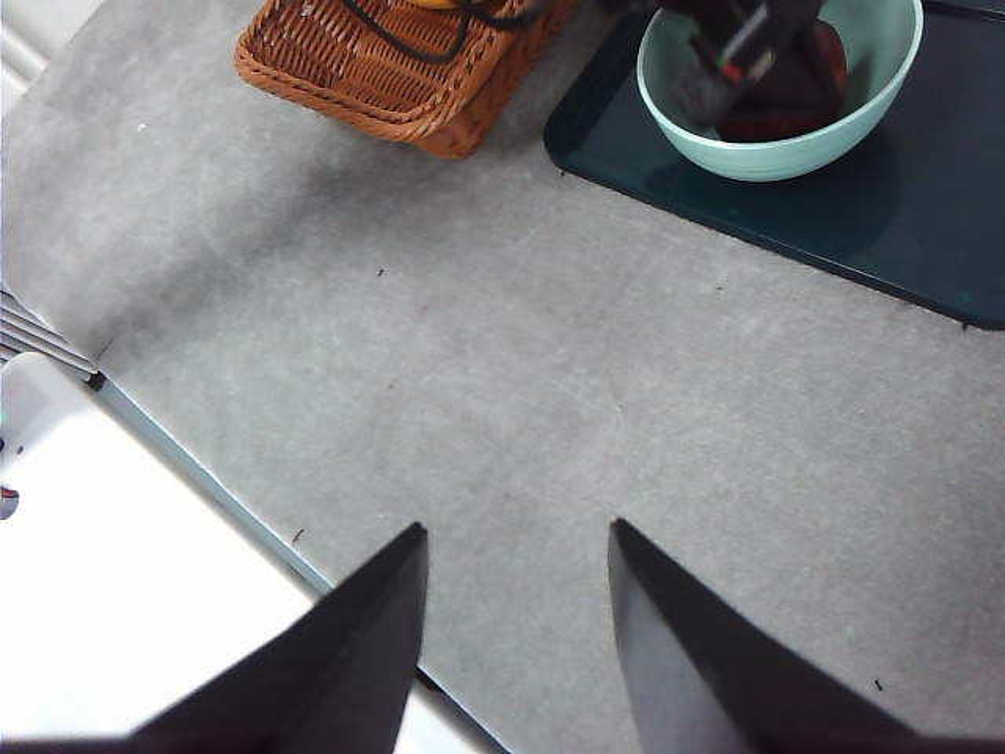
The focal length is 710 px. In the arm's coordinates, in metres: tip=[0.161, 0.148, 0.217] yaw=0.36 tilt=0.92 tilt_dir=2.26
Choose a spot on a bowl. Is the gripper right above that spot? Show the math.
Bowl: pixel (778, 150)
Spot straight below the gripper: (704, 659)
Error right in the picture ≈ 0.061 m
Error up in the picture ≈ 0.192 m
Picture right, in the arm's axes = (cos(yaw), sin(yaw)) = (cos(0.36), sin(0.36)) = (0.936, 0.352)
Picture up, in the arm's axes = (-sin(yaw), cos(yaw)) = (-0.352, 0.936)
Move = error right · picture right + error up · picture up = 0.061 · (0.936, 0.352) + 0.192 · (-0.352, 0.936) = (-0.010, 0.201) m
Target = tip + move = (0.161, 0.148) + (-0.010, 0.201) = (0.151, 0.349) m
Distance to move = √((-0.010)² + 0.201²) = 0.201 m
Lined up (within 0.02 m)? 0.201 ≥ 0.02, so no
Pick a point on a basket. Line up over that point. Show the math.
Basket: pixel (377, 71)
Spot straight below the gripper: (704, 659)
Error right in the picture ≈ -0.171 m
Error up in the picture ≈ 0.374 m
Picture right, in the arm's axes = (cos(yaw), sin(yaw)) = (cos(0.36), sin(0.36)) = (0.936, 0.352)
Picture up, in the arm's axes = (-sin(yaw), cos(yaw)) = (-0.352, 0.936)
Move = error right · picture right + error up · picture up = -0.171 · (0.936, 0.352) + 0.374 · (-0.352, 0.936) = (-0.292, 0.290) m
Target = tip + move = (0.161, 0.148) + (-0.292, 0.290) = (-0.131, 0.438) m
Distance to move = √((-0.292)² + 0.290²) = 0.412 m
Lined up before moving (within 0.02 m)? 0.412 ≥ 0.02, so no
